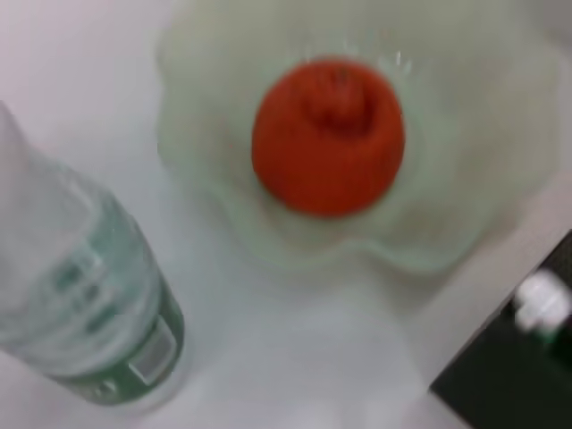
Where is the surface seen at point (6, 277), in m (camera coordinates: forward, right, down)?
(0.151, -0.079, 0.017)

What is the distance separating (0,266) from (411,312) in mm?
207

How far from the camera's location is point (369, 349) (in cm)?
28.3

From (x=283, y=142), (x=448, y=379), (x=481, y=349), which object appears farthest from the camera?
(x=283, y=142)

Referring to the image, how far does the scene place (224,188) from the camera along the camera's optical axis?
285mm

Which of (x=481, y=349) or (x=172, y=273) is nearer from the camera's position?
(x=481, y=349)

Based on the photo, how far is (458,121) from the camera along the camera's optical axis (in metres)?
0.332

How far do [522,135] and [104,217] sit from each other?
23.2 centimetres

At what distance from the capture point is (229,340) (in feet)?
0.934

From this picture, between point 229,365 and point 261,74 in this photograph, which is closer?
point 229,365

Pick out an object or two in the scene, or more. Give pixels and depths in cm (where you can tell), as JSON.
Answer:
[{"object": "bottle", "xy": [80, 296], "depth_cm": 16.8}, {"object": "plate", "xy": [466, 242]}]

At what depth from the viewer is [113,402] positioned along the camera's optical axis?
0.228m

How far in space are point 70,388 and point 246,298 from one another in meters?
0.107

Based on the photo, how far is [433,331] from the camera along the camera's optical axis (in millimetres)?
288

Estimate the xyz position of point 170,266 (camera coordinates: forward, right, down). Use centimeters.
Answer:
(30.3, -6.8, 2.9)

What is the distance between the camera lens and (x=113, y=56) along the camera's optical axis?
37.5 centimetres

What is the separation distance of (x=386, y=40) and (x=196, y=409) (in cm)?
25.3

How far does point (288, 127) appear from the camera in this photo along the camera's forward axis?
27.8cm
